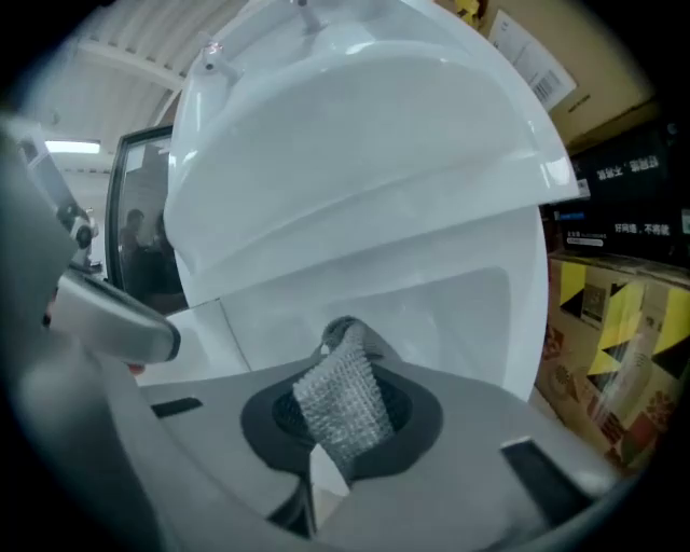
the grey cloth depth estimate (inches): 3
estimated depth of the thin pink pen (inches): no thin pink pen in this image
